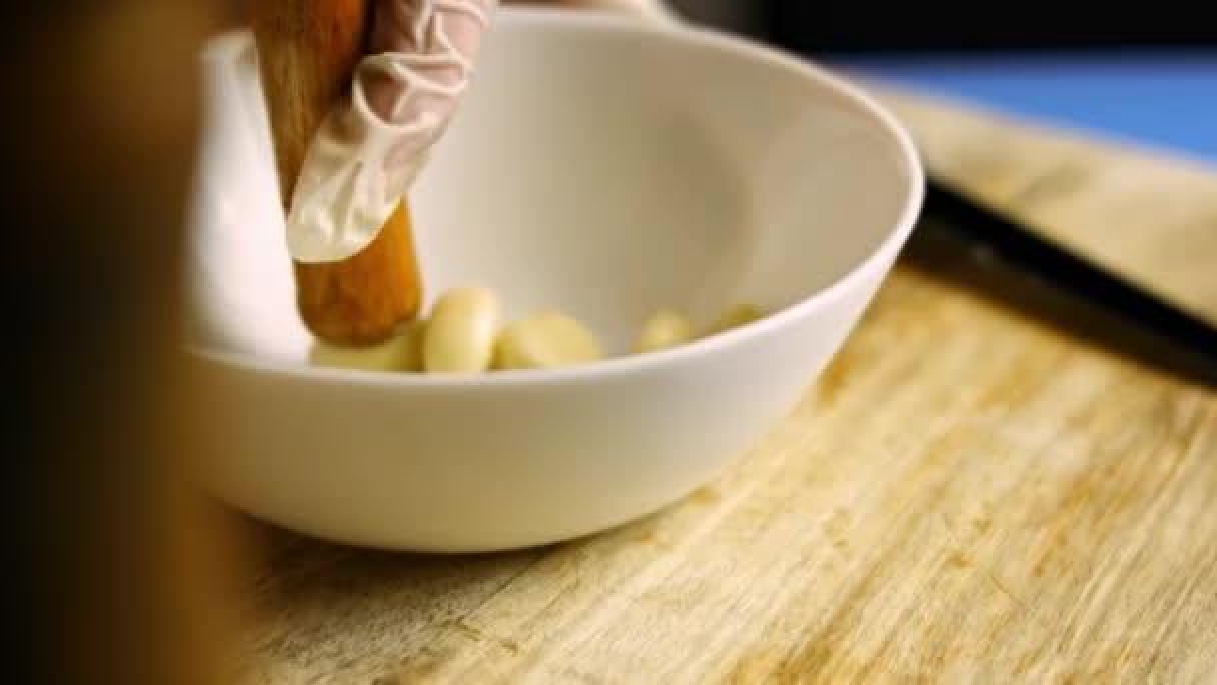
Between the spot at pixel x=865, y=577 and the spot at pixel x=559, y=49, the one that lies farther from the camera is the spot at pixel x=559, y=49.
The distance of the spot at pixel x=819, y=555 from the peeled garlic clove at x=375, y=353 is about 0.107 m.
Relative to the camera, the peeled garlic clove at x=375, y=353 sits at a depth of 0.455 m.
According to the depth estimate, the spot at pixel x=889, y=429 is 0.493 m from the camera.
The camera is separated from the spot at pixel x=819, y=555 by 0.446 m.
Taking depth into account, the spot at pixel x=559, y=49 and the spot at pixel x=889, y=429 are 0.128 m apart.
